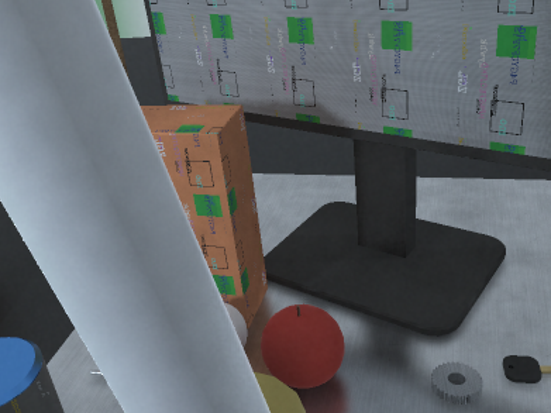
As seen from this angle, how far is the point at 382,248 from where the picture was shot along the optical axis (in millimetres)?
677

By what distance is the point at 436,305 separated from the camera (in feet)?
1.955

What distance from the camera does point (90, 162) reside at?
21.0cm

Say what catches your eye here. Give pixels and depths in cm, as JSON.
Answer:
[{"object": "key", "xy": [531, 370], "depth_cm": 52.5}, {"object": "gear", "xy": [457, 391], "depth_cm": 50.6}, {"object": "monitor", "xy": [420, 42], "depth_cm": 53.4}]

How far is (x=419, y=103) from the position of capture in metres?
0.561

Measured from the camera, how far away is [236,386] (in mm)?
279

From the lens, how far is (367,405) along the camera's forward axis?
512 mm

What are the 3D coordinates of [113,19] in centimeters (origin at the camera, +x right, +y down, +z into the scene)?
(-72.7, -84.1, 276.5)

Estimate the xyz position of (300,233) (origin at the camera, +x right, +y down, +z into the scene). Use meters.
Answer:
(0.029, 0.031, 0.727)

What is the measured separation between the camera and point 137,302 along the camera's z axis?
237 mm

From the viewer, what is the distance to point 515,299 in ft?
1.995
